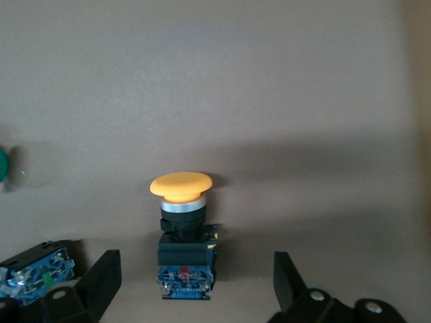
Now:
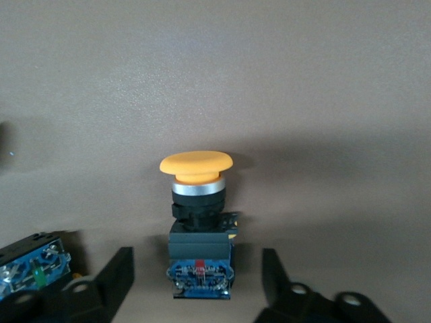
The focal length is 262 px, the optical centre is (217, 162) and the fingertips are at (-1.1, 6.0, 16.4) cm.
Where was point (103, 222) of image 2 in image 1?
[102, 232]
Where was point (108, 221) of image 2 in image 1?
[107, 231]
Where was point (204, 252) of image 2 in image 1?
[187, 260]
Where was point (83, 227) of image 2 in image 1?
[85, 236]
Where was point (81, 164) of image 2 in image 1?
[84, 182]
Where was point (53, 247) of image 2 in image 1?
[59, 254]
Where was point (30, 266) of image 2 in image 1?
[40, 271]
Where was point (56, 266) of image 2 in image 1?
[62, 271]
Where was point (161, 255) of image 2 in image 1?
[153, 261]
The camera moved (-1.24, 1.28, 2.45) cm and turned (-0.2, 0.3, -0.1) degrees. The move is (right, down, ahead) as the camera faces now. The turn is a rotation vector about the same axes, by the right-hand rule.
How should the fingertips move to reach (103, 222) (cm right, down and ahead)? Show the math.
Match in image 1: (102, 232)
Lens distortion: small
Corrected for the turn = (102, 232) rotated by (0.2, -0.3, 0.1) degrees = (100, 231)
Disparity in y = 231 - 222 = 9 px, too small to triangulate
Depth by eye: about 17.3 cm
Right of the camera = (x - centre x) * depth / focal length = (103 - 217) * 17.3 / 262 = -7.5 cm
Down from the camera = (y - centre y) * depth / focal length = (222 - 162) * 17.3 / 262 = 4.0 cm
From the fingertips = (right, down, depth) - fingertips = (-7.5, 4.0, 17.3) - (-1.1, 6.0, 16.4) = (-6.4, -2.0, 0.9) cm
Would closing now pinch that exact spot? no
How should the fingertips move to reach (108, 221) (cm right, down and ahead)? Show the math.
Match in image 1: (107, 231)
Lens distortion: small
Corrected for the turn = (107, 231) rotated by (0.2, -0.3, 0.1) degrees = (105, 230)
Disparity in y = 230 - 221 = 9 px, too small to triangulate
Depth by eye: about 17.2 cm
Right of the camera = (x - centre x) * depth / focal length = (108 - 217) * 17.2 / 262 = -7.2 cm
Down from the camera = (y - centre y) * depth / focal length = (221 - 162) * 17.2 / 262 = 3.9 cm
From the fingertips = (right, down, depth) - fingertips = (-7.2, 3.9, 17.2) - (-1.1, 6.0, 16.4) = (-6.1, -2.1, 0.8) cm
Would closing now pinch that exact spot? no
